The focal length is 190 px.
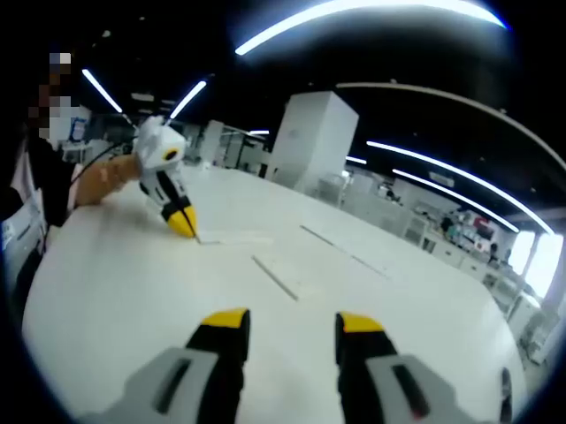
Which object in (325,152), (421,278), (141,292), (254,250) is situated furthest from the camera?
(325,152)

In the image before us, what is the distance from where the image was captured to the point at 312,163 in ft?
9.612

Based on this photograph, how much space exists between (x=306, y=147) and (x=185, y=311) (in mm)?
3158

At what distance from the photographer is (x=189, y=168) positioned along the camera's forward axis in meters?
0.887

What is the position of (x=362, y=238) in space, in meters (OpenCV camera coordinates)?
(0.230, 0.051, 0.549)

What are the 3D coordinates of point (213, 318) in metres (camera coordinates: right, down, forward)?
(-0.041, 0.052, 0.086)

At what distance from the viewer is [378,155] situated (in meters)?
4.259

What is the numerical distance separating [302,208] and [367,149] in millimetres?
4609

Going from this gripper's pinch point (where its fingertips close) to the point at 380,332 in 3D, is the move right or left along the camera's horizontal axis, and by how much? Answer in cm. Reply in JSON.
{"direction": "right", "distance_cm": 3.7}

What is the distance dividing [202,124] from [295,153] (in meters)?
3.189

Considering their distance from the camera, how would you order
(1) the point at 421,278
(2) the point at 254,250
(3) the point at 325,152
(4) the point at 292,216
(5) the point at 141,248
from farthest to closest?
(3) the point at 325,152, (4) the point at 292,216, (1) the point at 421,278, (2) the point at 254,250, (5) the point at 141,248

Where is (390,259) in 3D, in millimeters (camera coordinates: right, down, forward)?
(272, 98, 439)

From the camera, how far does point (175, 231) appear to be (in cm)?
25.5

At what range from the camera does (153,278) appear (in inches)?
6.00

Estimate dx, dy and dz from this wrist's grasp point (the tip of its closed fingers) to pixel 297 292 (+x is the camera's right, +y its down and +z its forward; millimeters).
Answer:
(0, 31, 90)

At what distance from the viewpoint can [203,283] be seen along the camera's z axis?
181 mm

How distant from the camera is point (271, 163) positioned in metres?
3.474

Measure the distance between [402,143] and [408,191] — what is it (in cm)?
126.1

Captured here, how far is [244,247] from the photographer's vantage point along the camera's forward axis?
0.942ft

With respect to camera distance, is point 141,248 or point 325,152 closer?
point 141,248

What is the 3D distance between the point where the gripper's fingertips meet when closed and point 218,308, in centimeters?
8.7

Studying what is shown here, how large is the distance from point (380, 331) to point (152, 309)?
0.175m

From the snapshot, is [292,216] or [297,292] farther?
[292,216]

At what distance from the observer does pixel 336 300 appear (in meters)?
0.221

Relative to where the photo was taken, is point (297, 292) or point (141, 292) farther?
point (297, 292)

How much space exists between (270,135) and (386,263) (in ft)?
14.984

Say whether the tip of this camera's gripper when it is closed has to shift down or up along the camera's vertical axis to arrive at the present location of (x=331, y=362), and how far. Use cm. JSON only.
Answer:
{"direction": "down", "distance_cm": 6.8}
